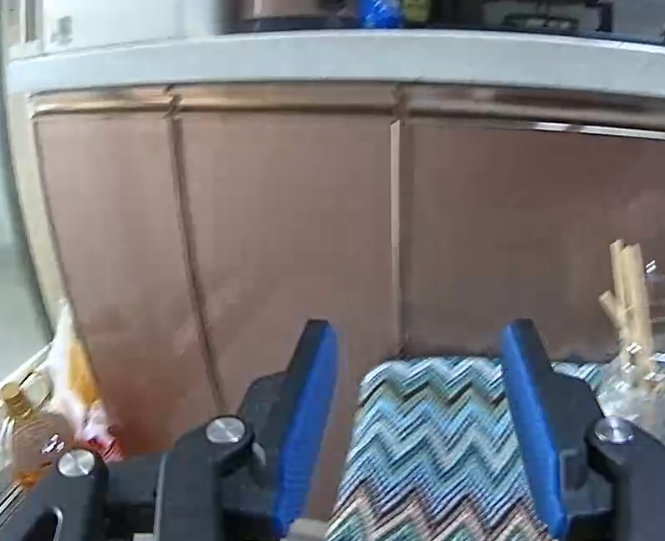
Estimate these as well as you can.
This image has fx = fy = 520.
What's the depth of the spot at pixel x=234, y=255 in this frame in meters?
0.596 m.

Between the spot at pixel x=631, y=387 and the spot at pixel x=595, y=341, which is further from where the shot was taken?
The spot at pixel x=595, y=341.

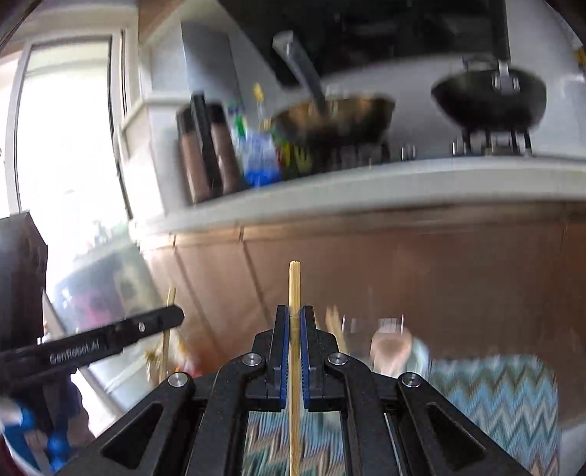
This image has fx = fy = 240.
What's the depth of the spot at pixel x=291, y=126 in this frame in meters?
0.524 m.

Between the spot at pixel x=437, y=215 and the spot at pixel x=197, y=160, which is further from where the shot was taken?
The spot at pixel x=197, y=160.

